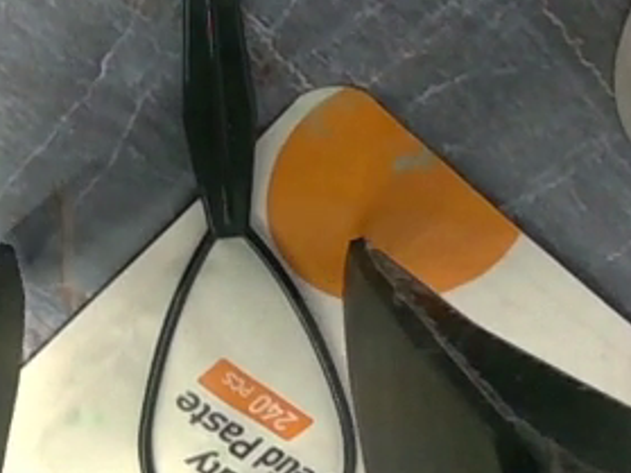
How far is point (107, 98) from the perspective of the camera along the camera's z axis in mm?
139

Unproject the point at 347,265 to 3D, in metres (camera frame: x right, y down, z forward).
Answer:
(0.004, 0.004, 0.154)

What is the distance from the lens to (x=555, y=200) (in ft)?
0.517

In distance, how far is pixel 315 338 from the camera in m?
0.164

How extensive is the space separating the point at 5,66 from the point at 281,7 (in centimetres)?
4.0

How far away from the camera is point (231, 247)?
0.154 m

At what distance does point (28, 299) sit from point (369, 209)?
0.187ft

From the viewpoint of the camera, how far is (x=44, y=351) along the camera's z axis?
0.532 feet

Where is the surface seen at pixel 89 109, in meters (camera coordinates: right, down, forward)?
(-0.033, -0.018, 0.139)

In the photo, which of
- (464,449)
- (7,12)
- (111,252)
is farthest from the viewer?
(111,252)

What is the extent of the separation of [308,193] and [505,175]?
3.0cm

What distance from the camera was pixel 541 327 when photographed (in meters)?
0.168

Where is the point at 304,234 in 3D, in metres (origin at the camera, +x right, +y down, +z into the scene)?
(-0.002, -0.001, 0.154)

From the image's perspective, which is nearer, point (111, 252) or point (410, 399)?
point (410, 399)

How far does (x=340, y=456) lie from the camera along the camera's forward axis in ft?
0.591

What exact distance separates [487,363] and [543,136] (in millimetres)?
60

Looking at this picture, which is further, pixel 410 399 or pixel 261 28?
pixel 261 28

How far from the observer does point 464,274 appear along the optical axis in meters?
0.161

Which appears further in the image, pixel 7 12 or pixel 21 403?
pixel 21 403

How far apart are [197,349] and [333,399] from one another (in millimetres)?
26

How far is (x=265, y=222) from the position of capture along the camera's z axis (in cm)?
15.2

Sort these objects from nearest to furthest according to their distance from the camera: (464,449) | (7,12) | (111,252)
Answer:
(464,449)
(7,12)
(111,252)

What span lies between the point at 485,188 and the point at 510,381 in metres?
0.064
